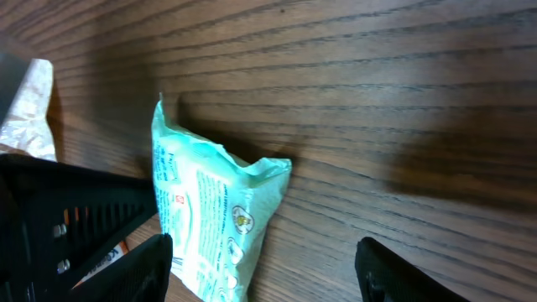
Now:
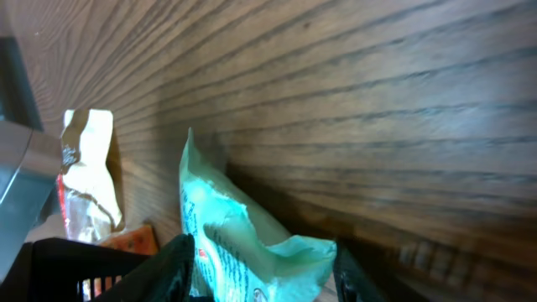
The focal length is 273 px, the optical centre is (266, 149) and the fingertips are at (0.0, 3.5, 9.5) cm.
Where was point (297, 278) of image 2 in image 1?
[266, 188]
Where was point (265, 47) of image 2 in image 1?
[244, 22]
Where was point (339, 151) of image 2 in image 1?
[299, 111]
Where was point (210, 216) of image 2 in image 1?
[189, 160]
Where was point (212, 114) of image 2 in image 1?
[186, 74]
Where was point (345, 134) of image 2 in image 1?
[305, 99]
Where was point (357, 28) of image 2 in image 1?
[321, 21]
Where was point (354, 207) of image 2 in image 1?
[307, 153]
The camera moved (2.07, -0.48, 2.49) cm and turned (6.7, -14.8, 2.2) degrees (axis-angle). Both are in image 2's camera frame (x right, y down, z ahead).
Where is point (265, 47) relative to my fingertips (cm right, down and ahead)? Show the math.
In image 1: (244, 22)
Lens distortion: small
With the camera's turn undone = (244, 22) rotated by (-6.7, 14.8, -2.2) degrees = (310, 58)
Shift in x = 310 - 265 = 45 px
Pixels from centre = 310 - 266 = 44 px
Depth = (focal length * move right - pixels from centre * move ahead) / shift = (273 * 2.07 - 44 * 2.49) / 45 = (565.11 - 109.56) / 45 = 455.55 / 45 = 10.1 cm
Right of the camera = (x - centre x) * depth / focal length = (265 - 266) * 10.1 / 273 = 0.0 cm
Down from the camera = (y - centre y) * depth / focal length = (47 - 149) * 10.1 / 273 = -3.8 cm
Offset = (right, down, depth) - fingertips = (0.0, -3.8, 10.1) - (0.0, 3.5, 9.5) = (0.0, -7.3, 0.6) cm
Between the fingers? no
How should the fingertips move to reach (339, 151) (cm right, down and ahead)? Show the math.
In image 1: (299, 111)
Lens distortion: small
With the camera's turn undone = (299, 111) rotated by (-6.7, 14.8, -2.2) degrees = (373, 139)
Shift in x = 373 - 339 = 34 px
Pixels from centre = 373 - 266 = 107 px
Depth = (focal length * move right - pixels from centre * move ahead) / shift = (273 * 2.07 - 107 * 2.49) / 34 = (565.11 - 266.43) / 34 = 298.68 / 34 = 8.8 cm
Right of the camera = (x - centre x) * depth / focal length = (339 - 266) * 8.8 / 273 = 2.4 cm
Down from the camera = (y - centre y) * depth / focal length = (151 - 149) * 8.8 / 273 = 0.1 cm
Offset = (right, down, depth) - fingertips = (2.4, 0.1, 8.8) - (0.0, 3.5, 9.5) = (2.4, -3.4, -0.7) cm
Between the fingers? no
